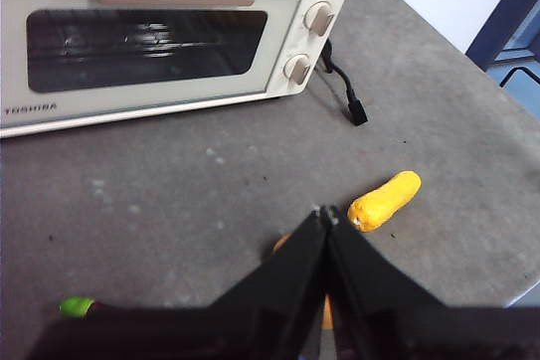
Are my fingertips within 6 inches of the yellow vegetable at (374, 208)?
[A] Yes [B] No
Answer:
B
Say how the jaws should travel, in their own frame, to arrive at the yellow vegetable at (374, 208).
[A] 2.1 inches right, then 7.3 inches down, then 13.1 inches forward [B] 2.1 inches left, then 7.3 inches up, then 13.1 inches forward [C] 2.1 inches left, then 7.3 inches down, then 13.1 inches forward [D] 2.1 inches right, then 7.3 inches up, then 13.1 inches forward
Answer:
A
